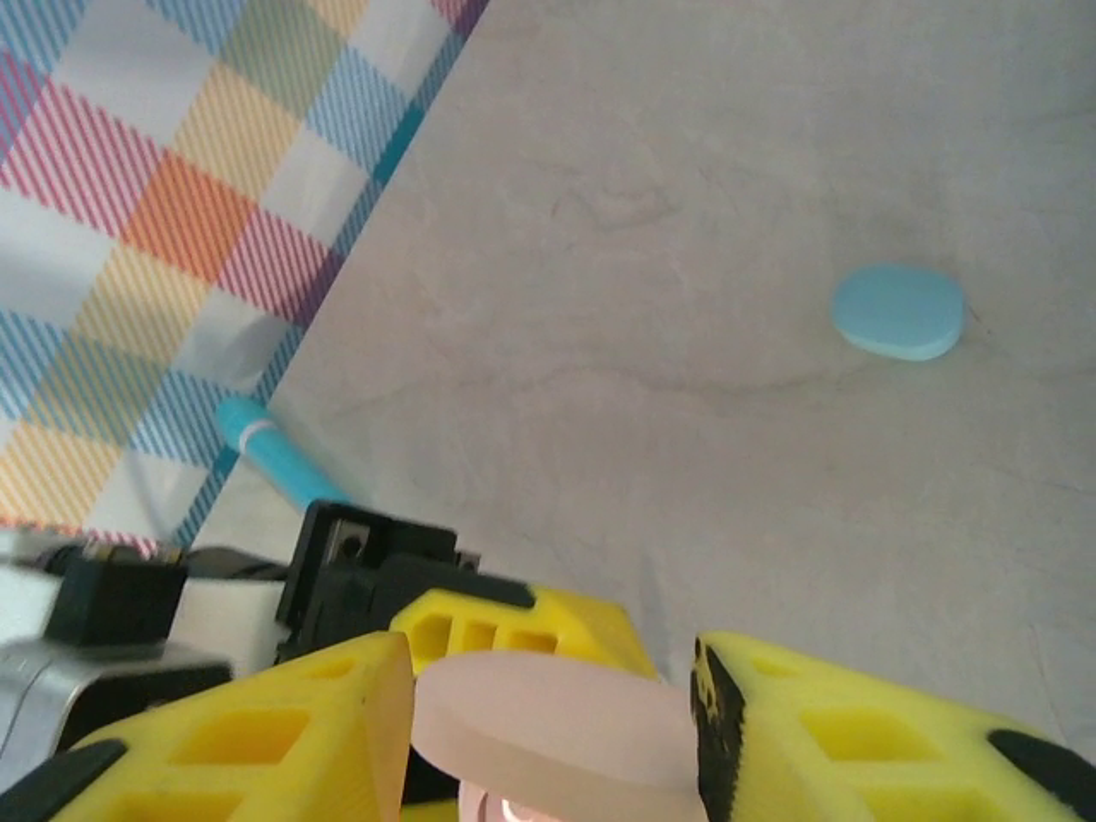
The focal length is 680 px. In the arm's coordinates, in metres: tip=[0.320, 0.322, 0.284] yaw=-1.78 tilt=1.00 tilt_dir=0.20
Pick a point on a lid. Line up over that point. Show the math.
Lid: pixel (559, 728)
Spot straight below the gripper: (618, 673)
Offset right in the image ≈ -0.003 m
Offset up in the image ≈ -0.008 m
Image right, in the arm's axes = (cos(yaw), sin(yaw)) = (cos(-1.78), sin(-1.78)) = (-0.208, -0.978)
Image up, in the arm's axes = (-sin(yaw), cos(yaw)) = (0.978, -0.208)
Move = offset right × image right + offset up × image up = -0.003 × (-0.208, -0.978) + (-0.008) × (0.978, -0.208) = (-0.007, 0.005) m
Goal = tip + move = (0.320, 0.322) + (-0.007, 0.005) = (0.313, 0.327) m
Distance to move = √((-0.007)² + 0.005²) = 0.009 m
Lined up before the move (within 0.02 m)? 0.009 < 0.02, so yes
